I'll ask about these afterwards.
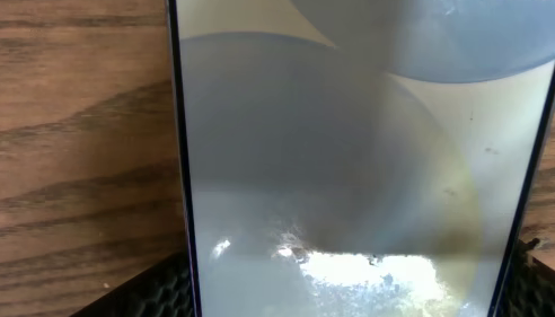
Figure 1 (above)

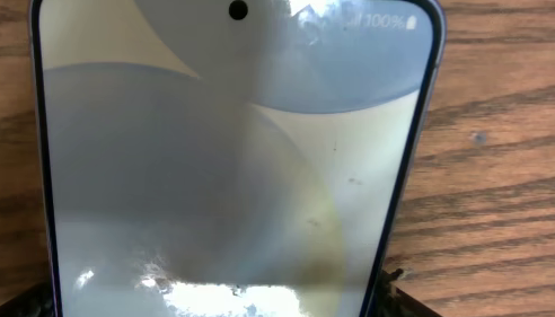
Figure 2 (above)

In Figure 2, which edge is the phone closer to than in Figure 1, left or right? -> left
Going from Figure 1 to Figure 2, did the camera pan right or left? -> right
